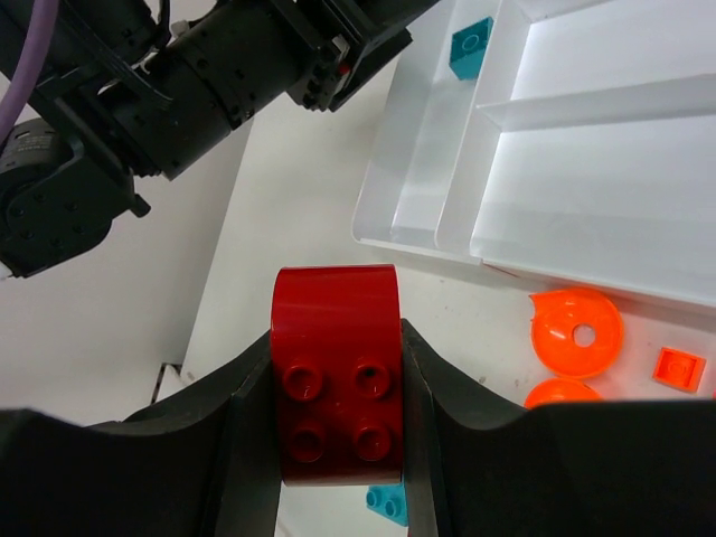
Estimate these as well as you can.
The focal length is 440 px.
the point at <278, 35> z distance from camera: 10 in
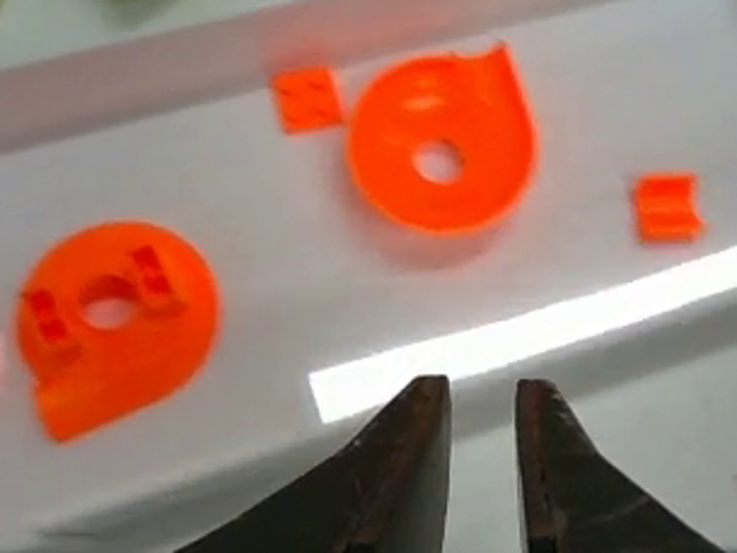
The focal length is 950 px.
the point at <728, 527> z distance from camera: 9 in
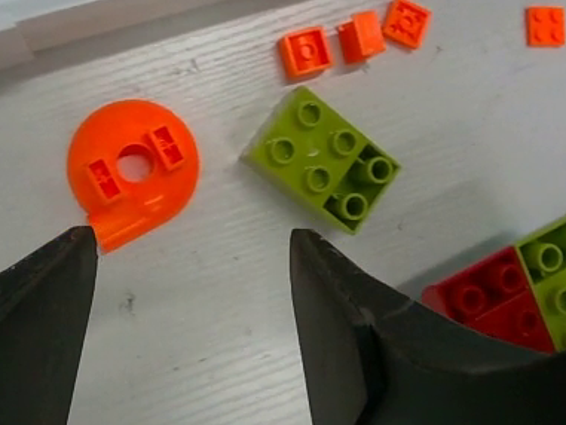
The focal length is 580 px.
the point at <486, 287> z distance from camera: 8 in
